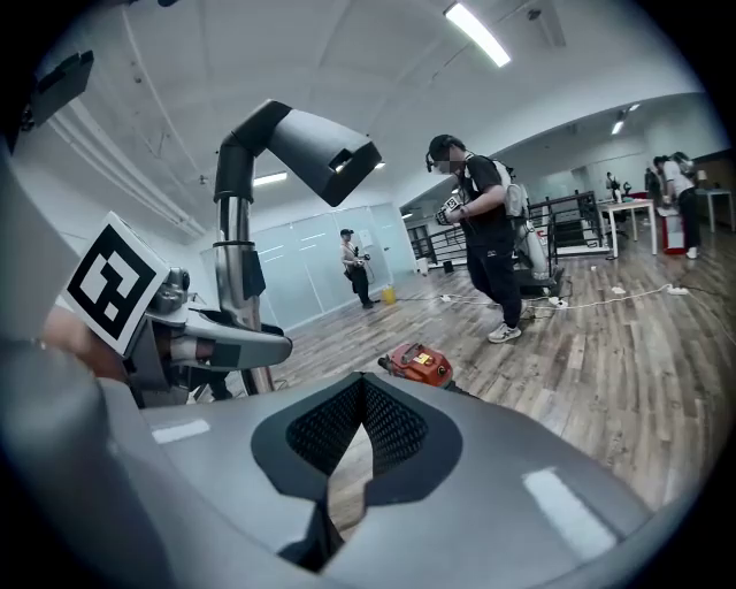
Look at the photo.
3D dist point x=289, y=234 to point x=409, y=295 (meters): 3.08
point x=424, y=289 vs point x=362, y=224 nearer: point x=424, y=289
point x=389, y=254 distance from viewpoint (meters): 5.14
